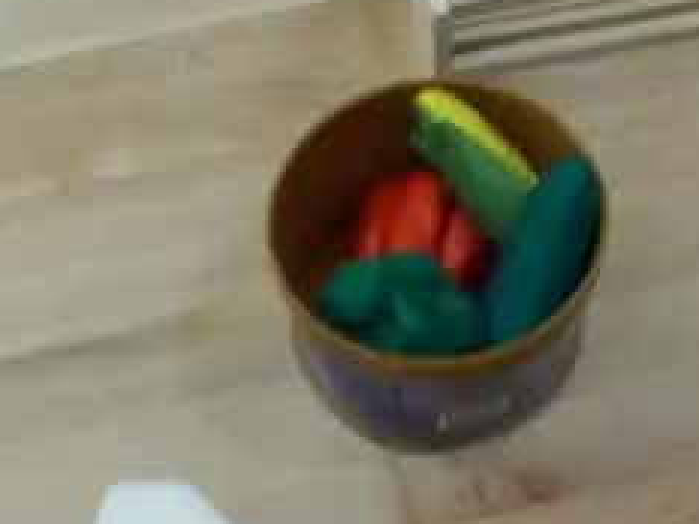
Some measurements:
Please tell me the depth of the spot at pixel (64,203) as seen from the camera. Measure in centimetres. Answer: Around 58.3cm.
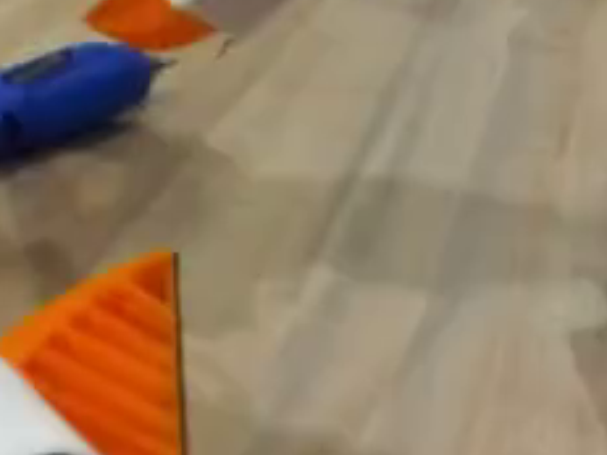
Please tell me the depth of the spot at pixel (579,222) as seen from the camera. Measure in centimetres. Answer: Around 56.9cm.
